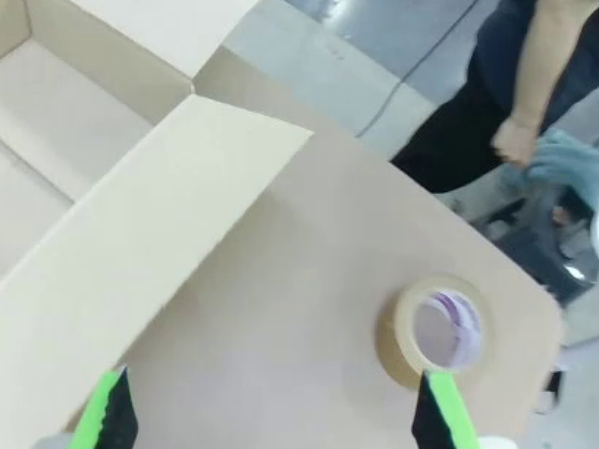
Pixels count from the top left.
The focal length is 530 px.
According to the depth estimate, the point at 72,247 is 0.355 metres from the camera.
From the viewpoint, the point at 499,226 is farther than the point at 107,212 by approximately 1.162 metres.
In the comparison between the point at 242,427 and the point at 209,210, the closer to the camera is the point at 209,210.
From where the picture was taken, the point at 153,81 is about 0.474 metres away.
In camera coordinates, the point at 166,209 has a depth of 0.361 metres.
